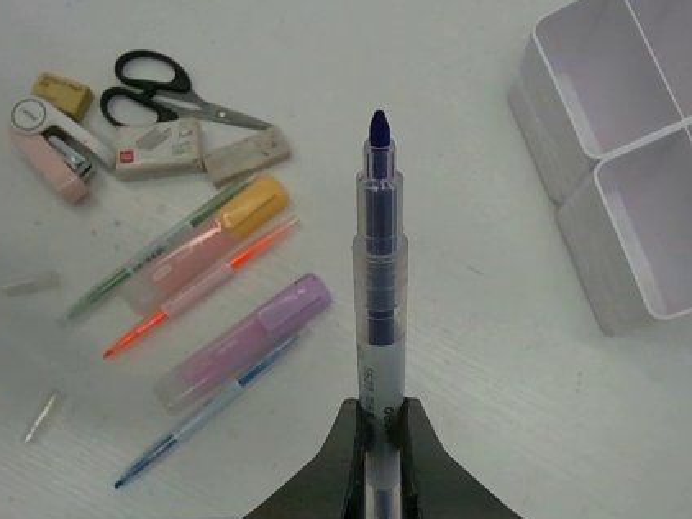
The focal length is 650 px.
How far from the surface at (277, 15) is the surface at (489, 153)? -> 176 mm
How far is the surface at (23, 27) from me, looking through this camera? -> 468 mm
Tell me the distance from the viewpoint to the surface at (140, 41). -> 464 mm
